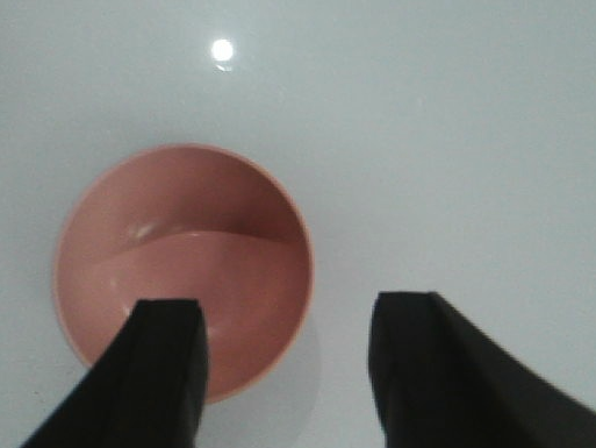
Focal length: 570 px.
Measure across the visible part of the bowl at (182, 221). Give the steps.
True size ~ 13.1 cm
Edge pixels: (63, 228), (308, 304)
Size in the image = sqrt((308 - 63)**2 + (304 - 228)**2) = 257 px
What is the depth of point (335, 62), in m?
0.39
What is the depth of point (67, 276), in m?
0.30
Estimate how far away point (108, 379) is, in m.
0.08
